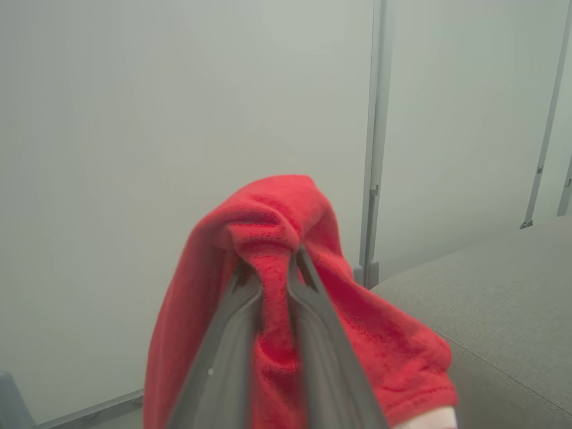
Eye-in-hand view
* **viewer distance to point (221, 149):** 65 cm
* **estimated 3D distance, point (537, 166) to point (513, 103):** 43 cm
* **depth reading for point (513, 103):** 114 cm
